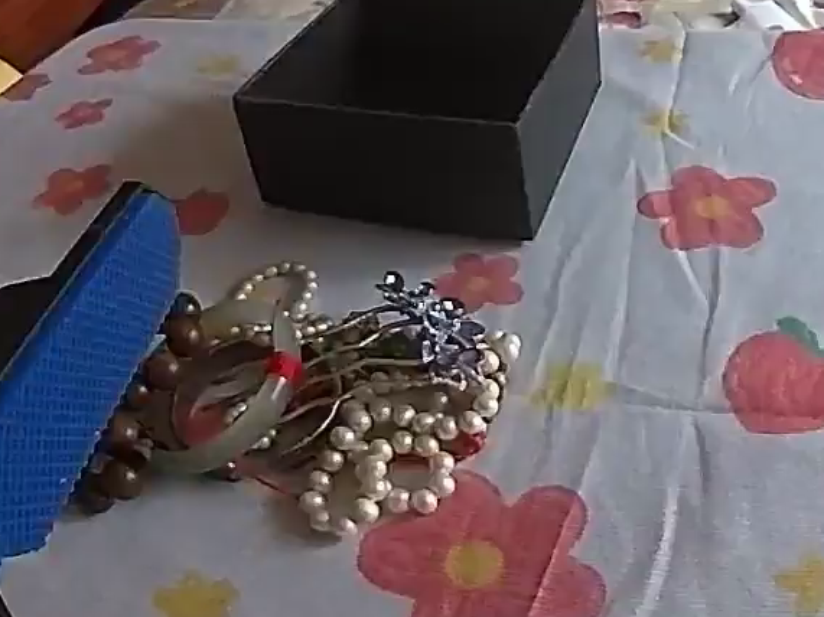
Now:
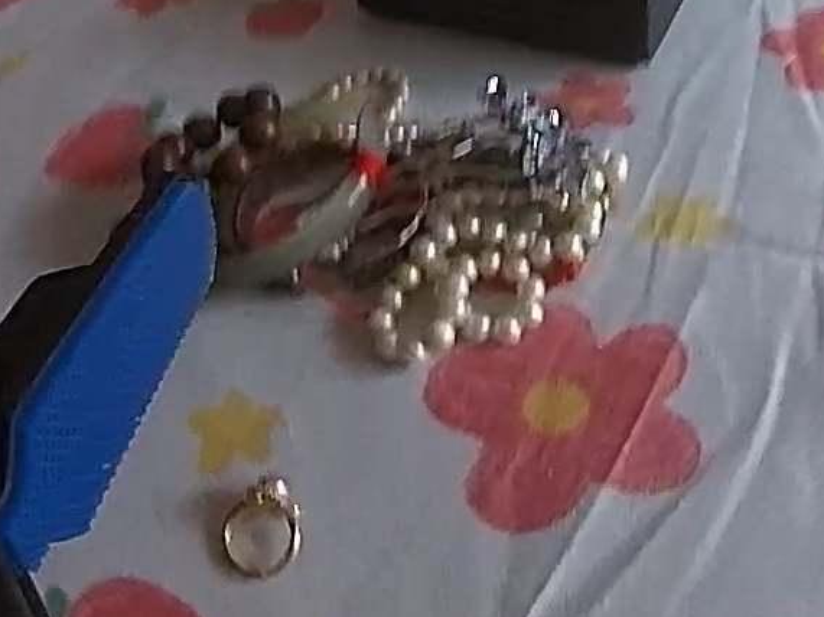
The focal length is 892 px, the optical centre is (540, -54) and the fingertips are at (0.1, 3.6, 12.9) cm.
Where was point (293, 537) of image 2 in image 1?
out of view
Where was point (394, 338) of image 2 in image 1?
[325, 515]
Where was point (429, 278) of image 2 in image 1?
[350, 460]
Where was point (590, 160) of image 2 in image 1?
[484, 343]
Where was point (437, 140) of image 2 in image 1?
[345, 332]
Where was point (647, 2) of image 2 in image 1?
[524, 186]
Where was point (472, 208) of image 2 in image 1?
[382, 395]
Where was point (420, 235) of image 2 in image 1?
[338, 424]
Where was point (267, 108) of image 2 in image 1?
[188, 313]
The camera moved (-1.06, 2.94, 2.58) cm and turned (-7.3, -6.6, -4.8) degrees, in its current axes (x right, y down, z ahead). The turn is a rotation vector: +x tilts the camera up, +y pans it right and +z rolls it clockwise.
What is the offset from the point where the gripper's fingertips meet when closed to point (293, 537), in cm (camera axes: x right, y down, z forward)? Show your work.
Match in image 1: out of view, so can't triangulate
Depth by eye ≈ 16.2 cm
Right of the camera ≈ -5.5 cm
Down from the camera ≈ 13.2 cm
From the fingertips = (right, down, depth) - fingertips = (-5.5, 13.2, 16.2) - (0.1, 3.6, 12.9) = (-5.6, 9.6, 3.3) cm
Between the fingers? no
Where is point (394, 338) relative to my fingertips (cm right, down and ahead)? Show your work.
Match in image 1: (325, 515)
Lens distortion: too large to triangulate
Depth by eye ≈ 21.2 cm
Right of the camera ≈ -3.8 cm
Down from the camera ≈ 10.1 cm
From the fingertips = (right, down, depth) - fingertips = (-3.8, 10.1, 21.2) - (0.1, 3.6, 12.9) = (-3.9, 6.5, 8.3) cm
Between the fingers? no
